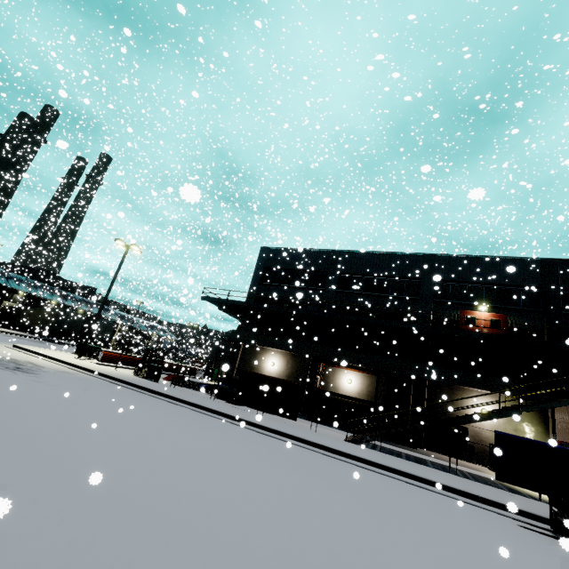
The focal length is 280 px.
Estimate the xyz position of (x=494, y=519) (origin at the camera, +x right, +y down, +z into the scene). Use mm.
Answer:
(6155, 6884, 8328)

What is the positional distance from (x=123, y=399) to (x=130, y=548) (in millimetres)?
10429

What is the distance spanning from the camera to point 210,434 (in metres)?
10.1

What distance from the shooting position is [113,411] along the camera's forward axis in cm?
1010

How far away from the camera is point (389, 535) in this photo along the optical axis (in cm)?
566

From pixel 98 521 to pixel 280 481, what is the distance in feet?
14.5

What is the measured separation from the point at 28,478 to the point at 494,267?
1091 inches

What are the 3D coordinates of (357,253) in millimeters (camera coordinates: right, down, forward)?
(6945, -2904, 26938)

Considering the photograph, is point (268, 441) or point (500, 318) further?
point (500, 318)

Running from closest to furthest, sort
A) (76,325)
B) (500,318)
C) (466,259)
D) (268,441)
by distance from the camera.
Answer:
1. (268,441)
2. (500,318)
3. (466,259)
4. (76,325)

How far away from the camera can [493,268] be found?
22.4 m

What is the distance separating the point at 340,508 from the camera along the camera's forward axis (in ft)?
20.9

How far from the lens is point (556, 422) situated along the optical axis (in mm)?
17688

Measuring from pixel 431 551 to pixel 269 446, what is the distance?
6110 mm

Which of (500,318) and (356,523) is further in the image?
(500,318)

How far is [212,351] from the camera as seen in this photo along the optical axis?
123 ft

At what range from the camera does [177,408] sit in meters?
13.5

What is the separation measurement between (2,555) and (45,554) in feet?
1.28

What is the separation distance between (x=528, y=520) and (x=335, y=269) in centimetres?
2025

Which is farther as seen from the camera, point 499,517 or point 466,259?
point 466,259

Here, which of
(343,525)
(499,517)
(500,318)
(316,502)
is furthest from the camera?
(500,318)

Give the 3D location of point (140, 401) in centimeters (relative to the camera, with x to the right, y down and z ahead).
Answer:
(-658, 536, 1305)

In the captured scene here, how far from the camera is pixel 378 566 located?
14.7ft
